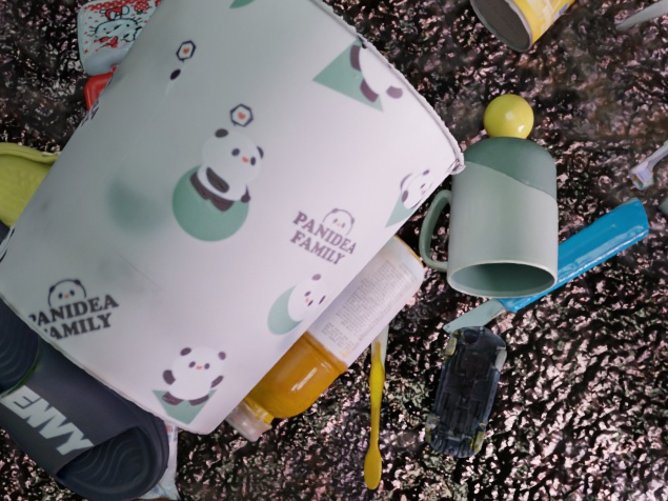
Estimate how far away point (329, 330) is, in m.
0.70
